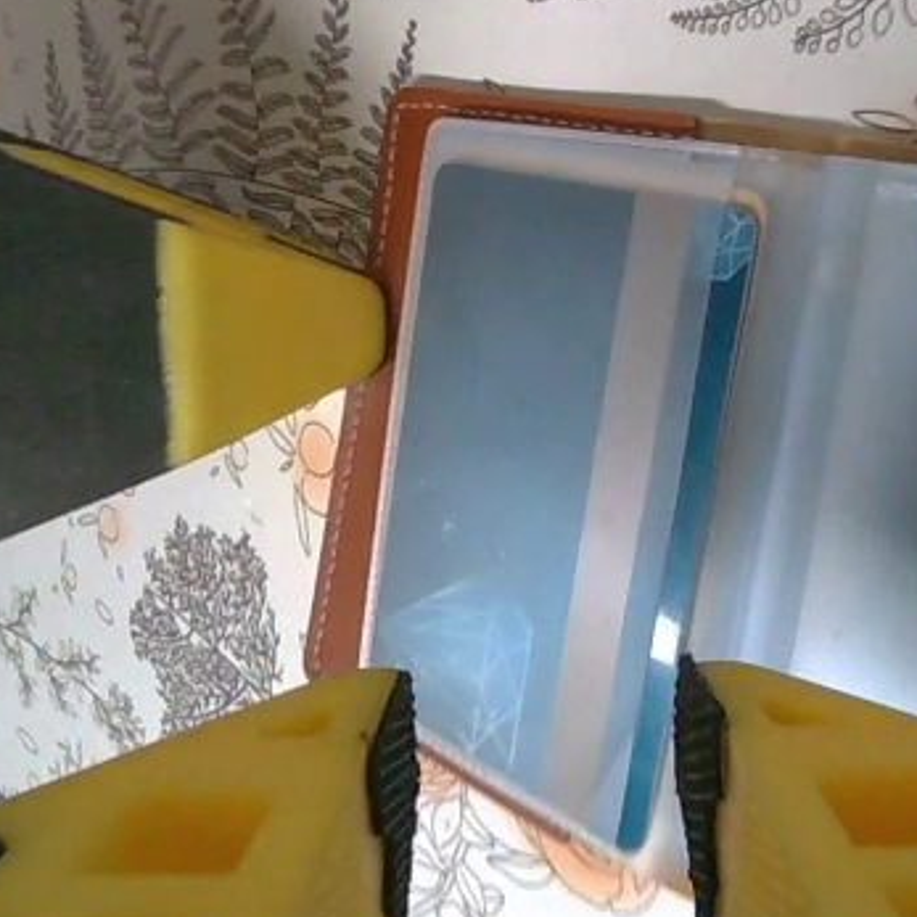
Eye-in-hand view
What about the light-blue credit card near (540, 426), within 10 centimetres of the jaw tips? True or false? true
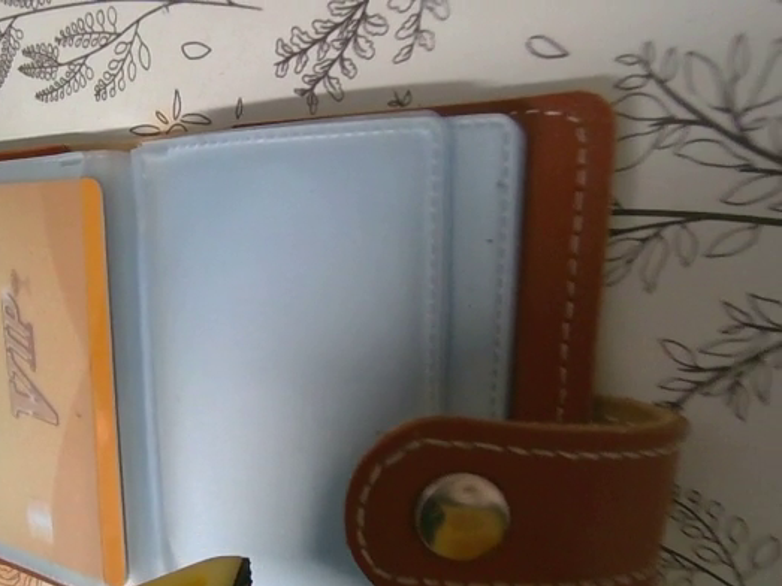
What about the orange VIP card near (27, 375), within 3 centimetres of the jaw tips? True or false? false
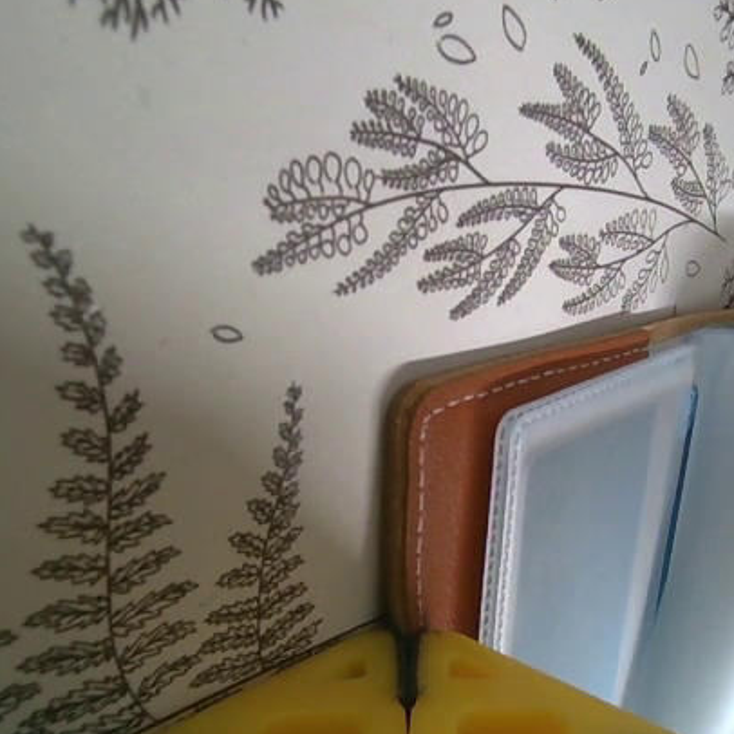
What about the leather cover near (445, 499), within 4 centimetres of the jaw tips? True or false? true
